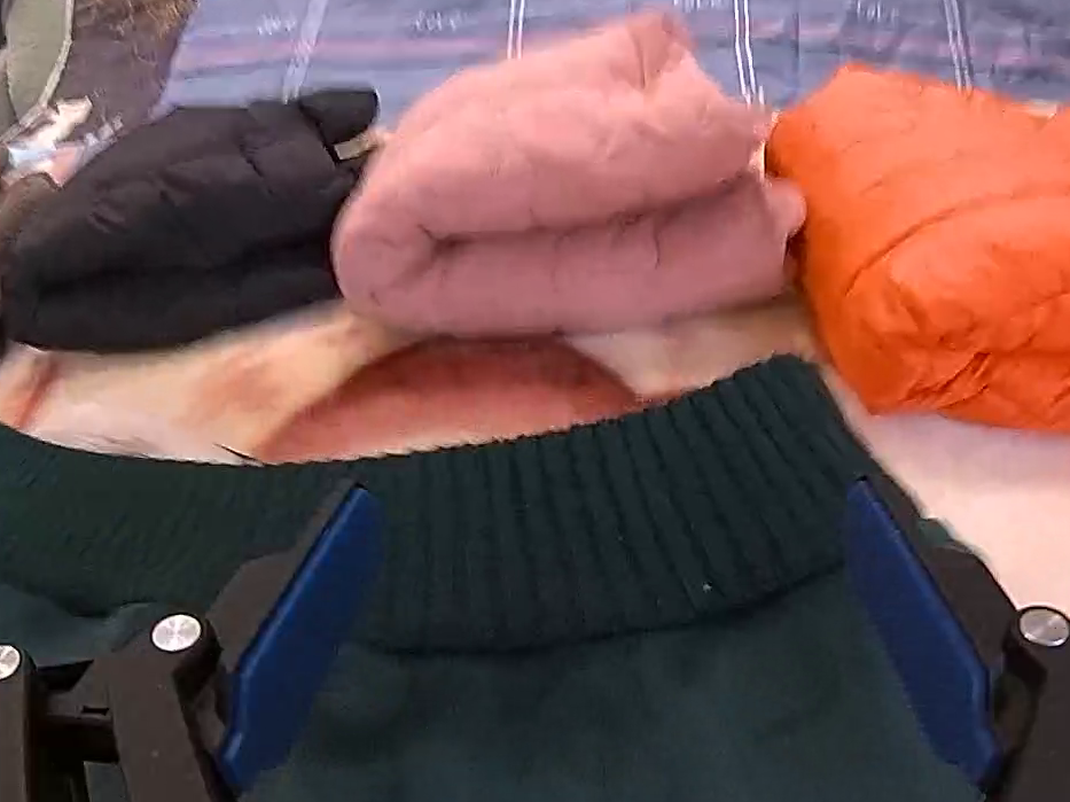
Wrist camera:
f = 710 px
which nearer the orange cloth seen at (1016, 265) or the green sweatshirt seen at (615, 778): The green sweatshirt
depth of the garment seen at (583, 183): 12 inches
